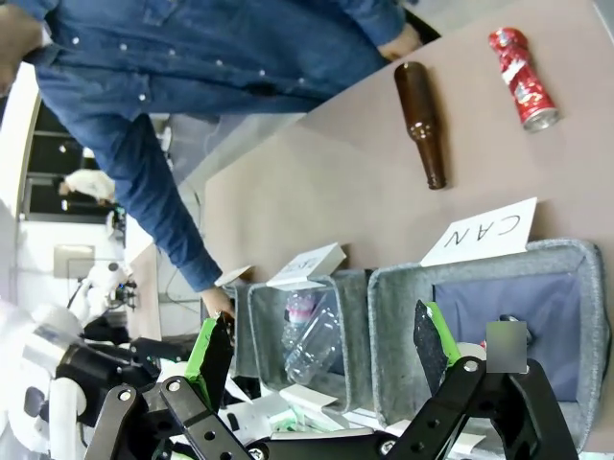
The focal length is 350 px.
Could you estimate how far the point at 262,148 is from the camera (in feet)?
2.966

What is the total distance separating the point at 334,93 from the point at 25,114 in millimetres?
4668

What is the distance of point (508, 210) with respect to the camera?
35.1 cm

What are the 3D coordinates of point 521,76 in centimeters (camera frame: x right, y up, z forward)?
(25.8, 19.8, 34.2)

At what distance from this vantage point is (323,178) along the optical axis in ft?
2.248

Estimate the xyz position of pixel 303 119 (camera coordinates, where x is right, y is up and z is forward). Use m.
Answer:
(-0.018, 0.267, 0.760)

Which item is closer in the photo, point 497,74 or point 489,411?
point 489,411

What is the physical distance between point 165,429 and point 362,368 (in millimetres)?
441

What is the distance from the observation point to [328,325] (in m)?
0.592

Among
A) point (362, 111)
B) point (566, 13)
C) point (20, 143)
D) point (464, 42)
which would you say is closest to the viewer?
point (566, 13)

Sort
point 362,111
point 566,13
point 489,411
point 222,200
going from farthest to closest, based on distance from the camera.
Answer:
point 222,200 > point 362,111 > point 566,13 > point 489,411

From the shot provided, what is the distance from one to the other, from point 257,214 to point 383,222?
0.420 meters

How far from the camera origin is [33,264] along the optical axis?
334.3 cm

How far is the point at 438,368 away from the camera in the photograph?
110mm

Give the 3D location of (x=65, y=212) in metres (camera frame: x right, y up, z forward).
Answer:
(-3.135, 0.314, 3.670)

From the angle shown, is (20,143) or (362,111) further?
(20,143)

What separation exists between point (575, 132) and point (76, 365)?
597 mm

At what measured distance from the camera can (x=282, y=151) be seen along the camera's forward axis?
821mm

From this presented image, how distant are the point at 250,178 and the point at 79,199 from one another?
4.038m

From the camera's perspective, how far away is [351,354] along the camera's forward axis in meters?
0.486

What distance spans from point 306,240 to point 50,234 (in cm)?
430.3

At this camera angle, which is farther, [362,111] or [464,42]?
[362,111]

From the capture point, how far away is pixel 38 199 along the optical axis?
345.5 cm
